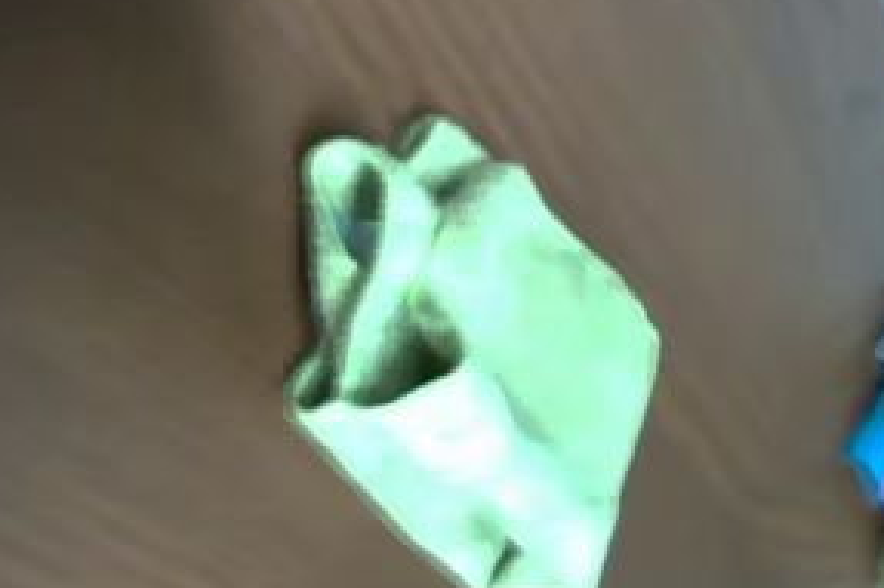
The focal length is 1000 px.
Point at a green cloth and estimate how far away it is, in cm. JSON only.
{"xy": [469, 389], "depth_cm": 25.8}
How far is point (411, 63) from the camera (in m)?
0.311
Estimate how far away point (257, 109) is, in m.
0.269
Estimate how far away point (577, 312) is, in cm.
33.7
